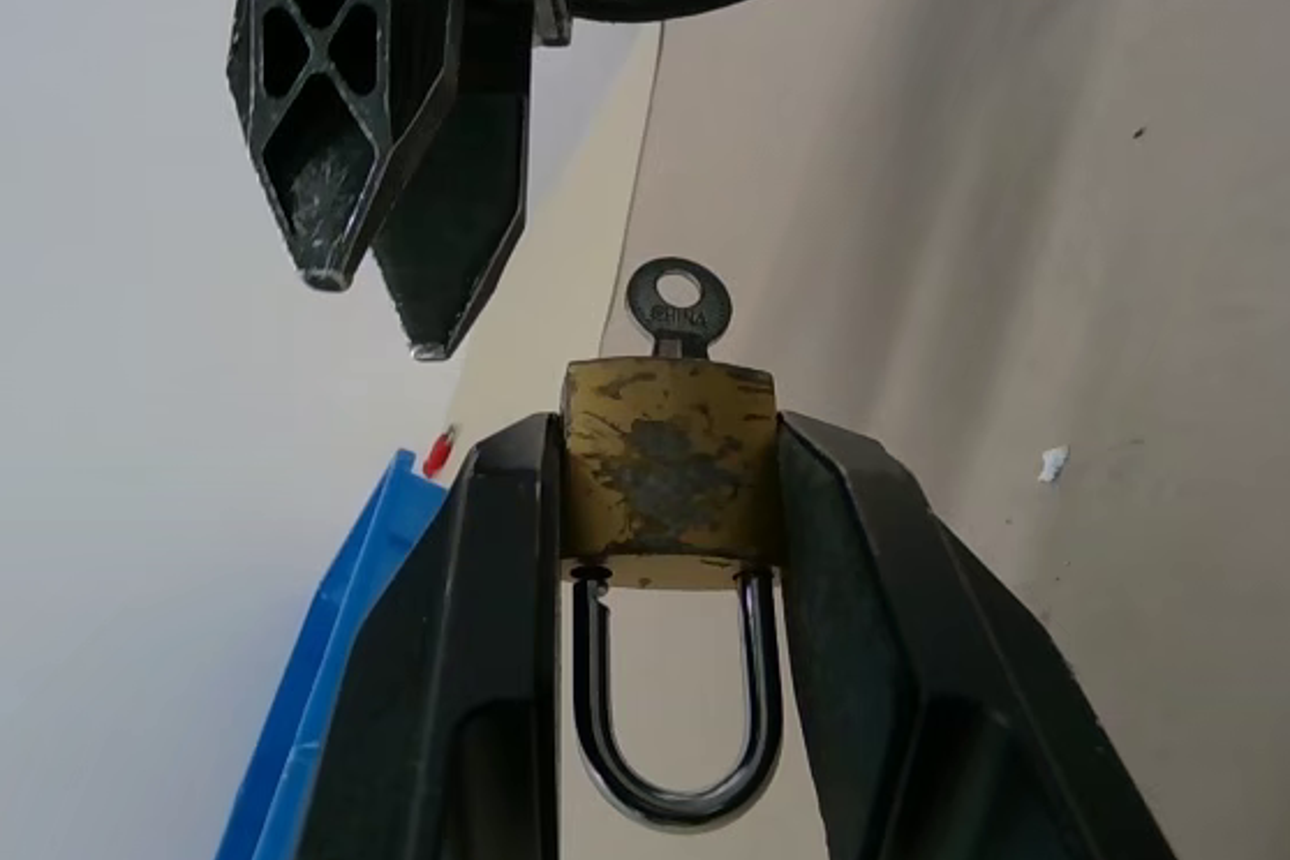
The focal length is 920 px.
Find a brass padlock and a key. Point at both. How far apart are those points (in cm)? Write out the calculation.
Brass padlock: pixel (664, 477), depth ≈ 8.9 cm
Key: pixel (676, 310), depth ≈ 10.8 cm
Offset across the image ≈ 1.8 cm
Depth offset = 10.8 − 8.9 = 1.9 cm
Total distance = √(offset across the image² + depth offset²) = √(1.8² + 1.9²) = 2.6 cm
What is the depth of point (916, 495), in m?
0.076
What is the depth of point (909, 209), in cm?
21.2
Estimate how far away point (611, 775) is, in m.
0.086
